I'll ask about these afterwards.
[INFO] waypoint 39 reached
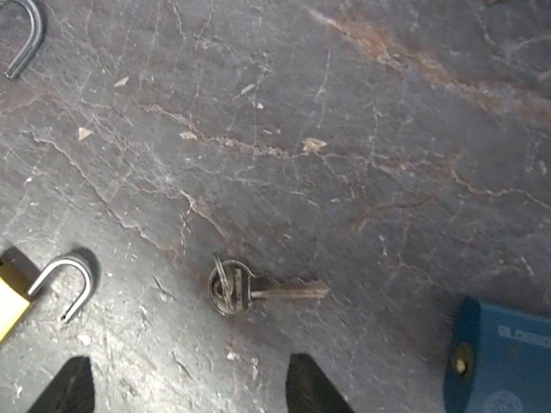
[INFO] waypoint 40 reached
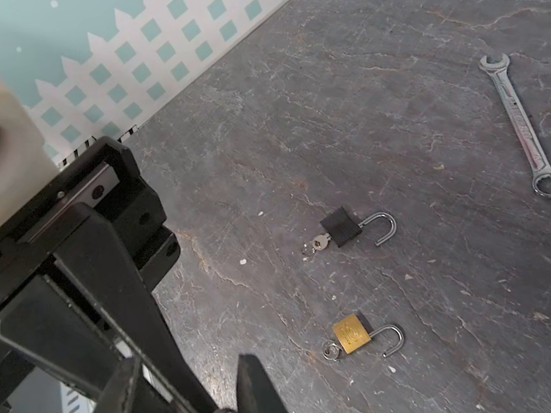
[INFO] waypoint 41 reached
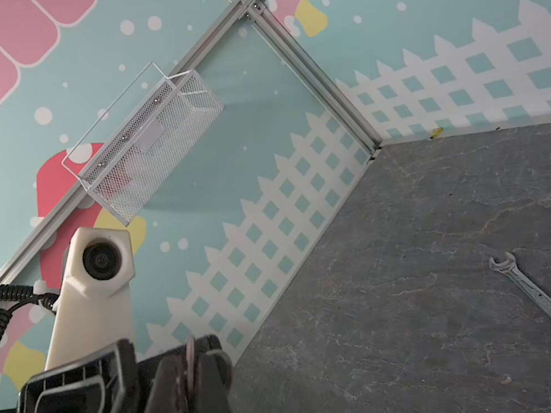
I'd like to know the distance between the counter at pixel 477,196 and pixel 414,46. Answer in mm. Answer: 250 mm
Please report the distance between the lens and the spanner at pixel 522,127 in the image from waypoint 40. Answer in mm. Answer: 407 mm
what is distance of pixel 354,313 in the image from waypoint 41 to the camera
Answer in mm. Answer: 611 mm
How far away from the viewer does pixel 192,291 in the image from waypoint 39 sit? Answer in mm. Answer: 142 mm
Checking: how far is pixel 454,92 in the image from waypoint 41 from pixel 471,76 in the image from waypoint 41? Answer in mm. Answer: 45 mm
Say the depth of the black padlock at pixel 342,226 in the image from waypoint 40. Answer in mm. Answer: 415 mm
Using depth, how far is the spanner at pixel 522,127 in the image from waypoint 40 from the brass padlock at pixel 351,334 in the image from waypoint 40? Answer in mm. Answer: 241 mm
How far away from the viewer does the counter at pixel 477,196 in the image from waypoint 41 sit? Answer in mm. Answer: 599 mm
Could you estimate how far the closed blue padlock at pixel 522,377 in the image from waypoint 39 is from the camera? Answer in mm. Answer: 138 mm
